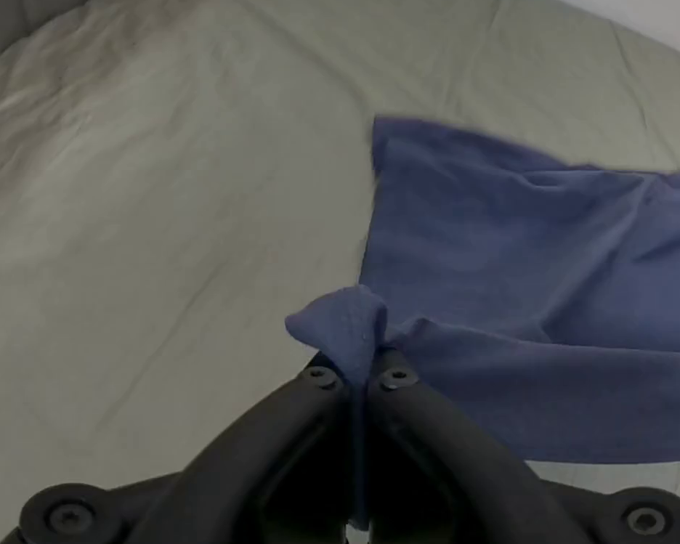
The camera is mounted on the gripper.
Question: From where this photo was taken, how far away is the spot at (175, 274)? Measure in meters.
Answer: 0.254 meters.

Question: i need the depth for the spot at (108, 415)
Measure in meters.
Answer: Somewhere near 0.201 meters.

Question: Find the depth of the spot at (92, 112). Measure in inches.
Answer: It's roughly 12.6 inches from the lens.

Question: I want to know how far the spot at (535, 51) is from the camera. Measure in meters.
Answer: 0.510 meters, roughly.

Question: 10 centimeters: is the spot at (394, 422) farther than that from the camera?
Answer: no

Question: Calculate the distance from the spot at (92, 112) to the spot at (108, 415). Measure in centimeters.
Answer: Looks like 27.3 centimeters.

